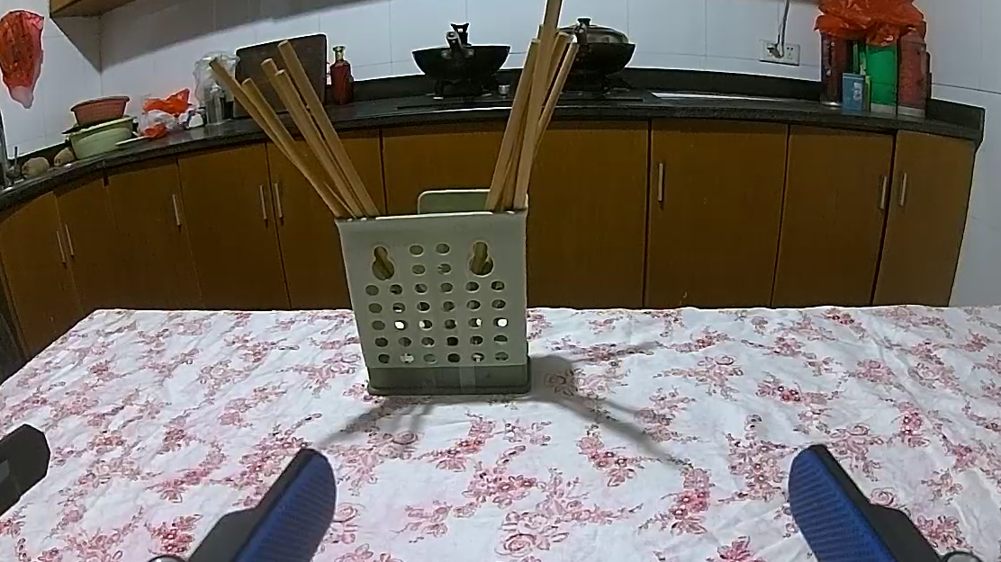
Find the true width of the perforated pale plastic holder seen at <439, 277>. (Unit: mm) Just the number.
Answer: 128
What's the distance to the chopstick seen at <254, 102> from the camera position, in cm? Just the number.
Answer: 28.6
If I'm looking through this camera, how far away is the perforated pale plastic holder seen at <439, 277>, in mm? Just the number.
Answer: 378
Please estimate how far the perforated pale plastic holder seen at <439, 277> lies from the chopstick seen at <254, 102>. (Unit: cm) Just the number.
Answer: 17.4
